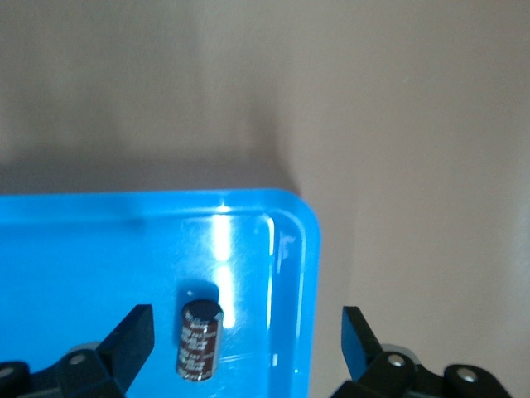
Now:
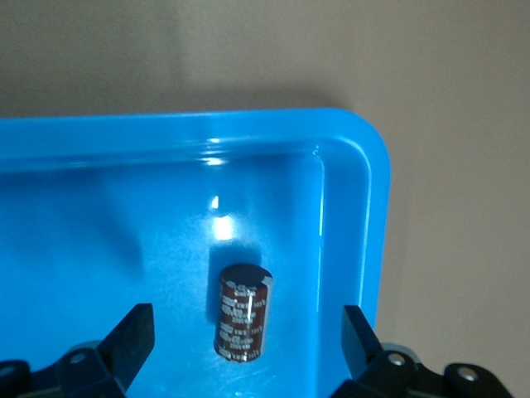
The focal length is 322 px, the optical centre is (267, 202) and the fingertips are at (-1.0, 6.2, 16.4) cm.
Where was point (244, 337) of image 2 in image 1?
[198, 361]
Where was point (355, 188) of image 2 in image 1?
[295, 249]
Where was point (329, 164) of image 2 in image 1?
[277, 226]
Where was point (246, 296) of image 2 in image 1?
[200, 328]
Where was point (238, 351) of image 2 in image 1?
[193, 371]
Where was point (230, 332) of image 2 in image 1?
[187, 356]
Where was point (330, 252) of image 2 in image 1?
[277, 295]
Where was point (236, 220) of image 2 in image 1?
[199, 265]
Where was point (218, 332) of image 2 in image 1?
[178, 355]
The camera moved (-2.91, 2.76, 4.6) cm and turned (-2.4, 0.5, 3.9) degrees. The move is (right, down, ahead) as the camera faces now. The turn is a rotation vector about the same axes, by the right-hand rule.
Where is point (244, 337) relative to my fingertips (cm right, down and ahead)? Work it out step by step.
Match in image 1: (198, 361)
Lens distortion: small
Without the rotation = (198, 361) rotated by (2.4, -0.5, -3.9) degrees = (207, 349)
Shift in x = 207 - 244 = -37 px
Pixels from centre = 207 - 267 = -60 px
Depth = (focal length * move right - pixels from centre * move ahead) / shift = (322 * (-2.91) - (-60) * 4.6) / (-37) = (-937.02 - (-276)) / (-37) = -661.02 / (-37) = 17.9 cm
Right of the camera = (x - centre x) * depth / focal length = (244 - 267) * 17.9 / 322 = -1.3 cm
Down from the camera = (y - centre y) * depth / focal length = (337 - 202) * 17.9 / 322 = 7.5 cm
Offset = (right, down, depth) - fingertips = (-1.3, 7.5, 17.9) - (-1.0, 6.2, 16.4) = (-0.3, 1.3, 1.5) cm
Would closing now pinch that exact spot? maybe
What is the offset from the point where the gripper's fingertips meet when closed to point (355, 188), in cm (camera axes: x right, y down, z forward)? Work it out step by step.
Match in image 1: (295, 249)
Lens distortion: small
Without the rotation = (295, 249) rotated by (2.4, -0.5, -3.9) degrees = (295, 233)
Shift in x = 295 - 355 = -60 px
Pixels from centre = 295 - 267 = 28 px
Depth = (focal length * move right - pixels from centre * move ahead) / shift = (322 * (-2.91) - 28 * 4.6) / (-60) = (-937.02 - 128.8) / (-60) = -1065.82 / (-60) = 17.8 cm
Right of the camera = (x - centre x) * depth / focal length = (355 - 267) * 17.8 / 322 = 4.9 cm
Down from the camera = (y - centre y) * depth / focal length = (188 - 202) * 17.8 / 322 = -0.8 cm
Offset = (right, down, depth) - fingertips = (4.9, -0.8, 17.8) - (-1.0, 6.2, 16.4) = (5.9, -7.0, 1.4) cm
Would closing now pinch that exact spot? no
